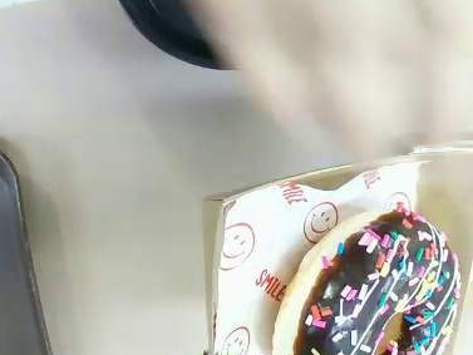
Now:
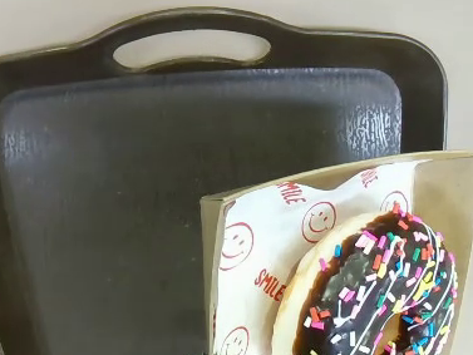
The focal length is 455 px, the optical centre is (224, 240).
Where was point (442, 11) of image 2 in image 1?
[45, 107]
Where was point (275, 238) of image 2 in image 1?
moved
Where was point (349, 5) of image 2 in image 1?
out of view
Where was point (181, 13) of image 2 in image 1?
out of view
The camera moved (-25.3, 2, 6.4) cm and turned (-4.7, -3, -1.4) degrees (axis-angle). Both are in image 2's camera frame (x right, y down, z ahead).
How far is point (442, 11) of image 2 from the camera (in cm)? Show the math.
Match in image 1: (45, 107)
Lens distortion: too large to triangulate
Depth by eye ≈ 24.3 cm
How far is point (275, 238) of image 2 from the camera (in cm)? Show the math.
Match in image 1: it moved, so can't triangulate
Depth by eye ≈ 15.4 cm
